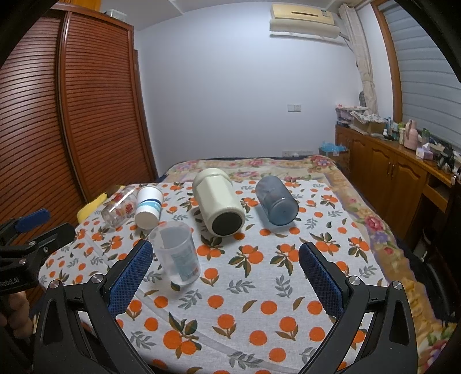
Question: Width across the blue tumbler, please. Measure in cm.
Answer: 6 cm

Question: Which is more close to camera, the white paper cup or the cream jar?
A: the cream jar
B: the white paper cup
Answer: A: the cream jar

